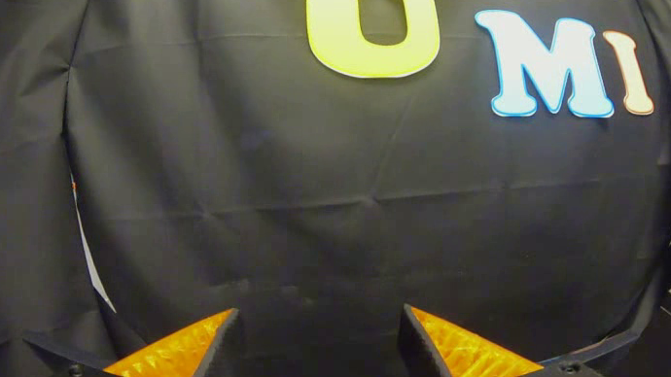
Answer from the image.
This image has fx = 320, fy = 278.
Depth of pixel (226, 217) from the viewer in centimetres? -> 58.7 cm
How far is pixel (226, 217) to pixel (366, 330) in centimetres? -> 42.7 cm
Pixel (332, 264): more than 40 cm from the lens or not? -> yes
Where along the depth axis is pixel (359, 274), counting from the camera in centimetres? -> 64.9 cm
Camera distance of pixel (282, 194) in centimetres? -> 60.8 cm
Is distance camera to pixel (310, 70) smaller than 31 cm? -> no
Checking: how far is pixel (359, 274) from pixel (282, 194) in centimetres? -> 25.1 cm
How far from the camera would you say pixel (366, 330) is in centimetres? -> 66.1 cm
